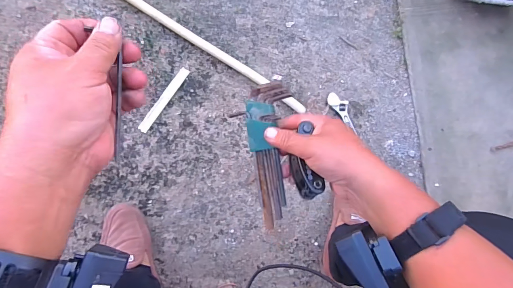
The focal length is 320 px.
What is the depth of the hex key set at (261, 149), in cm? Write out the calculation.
Edges: (272, 80), (267, 230)
True size ≈ 18.6 cm
Size in pixels = sqrt((272 - 267)^2 + (230 - 80)^2) = 150 px
Distance = focal length * true size / size in pixels = 320 * 18.6 / 150 = 39.7 cm
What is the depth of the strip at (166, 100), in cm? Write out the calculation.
Edges: (186, 68), (140, 131)
True size ≈ 17.8 cm
Size in pixels = sqrt((186 - 140)^2 + (131 - 68)^2) = 78 px
Distance = focal length * true size / size in pixels = 320 * 17.8 / 78 = 73.0 cm
